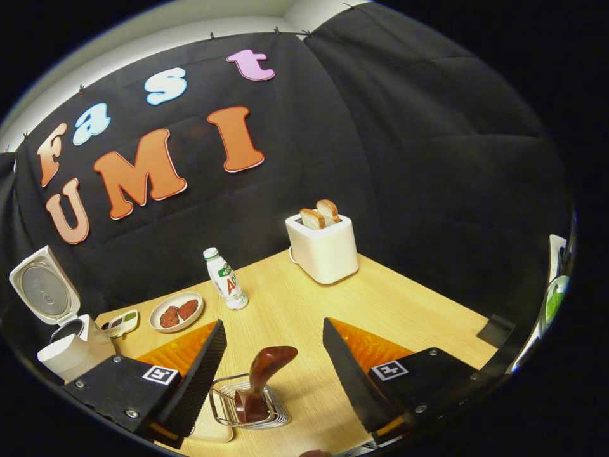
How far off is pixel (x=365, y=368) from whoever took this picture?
78 millimetres or so.

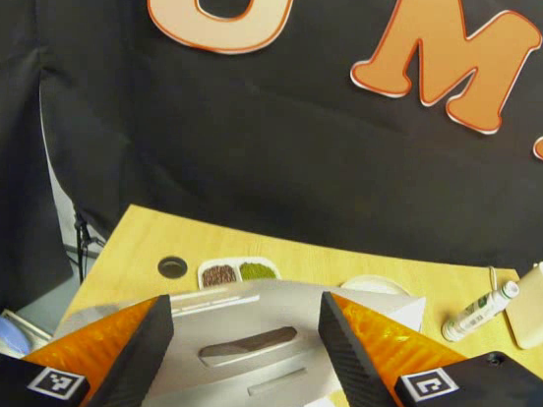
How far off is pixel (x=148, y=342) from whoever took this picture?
116 millimetres or so.

